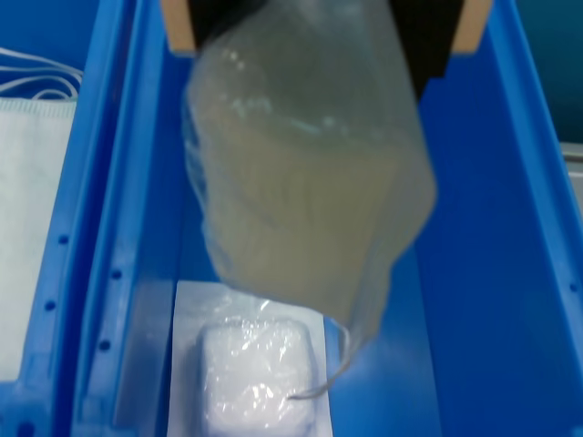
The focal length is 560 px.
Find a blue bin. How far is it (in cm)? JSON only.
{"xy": [474, 273], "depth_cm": 25.7}
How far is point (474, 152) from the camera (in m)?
0.262
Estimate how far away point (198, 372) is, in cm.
26.4
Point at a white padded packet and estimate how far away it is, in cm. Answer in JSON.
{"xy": [255, 377], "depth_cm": 25.0}
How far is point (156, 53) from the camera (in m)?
0.221
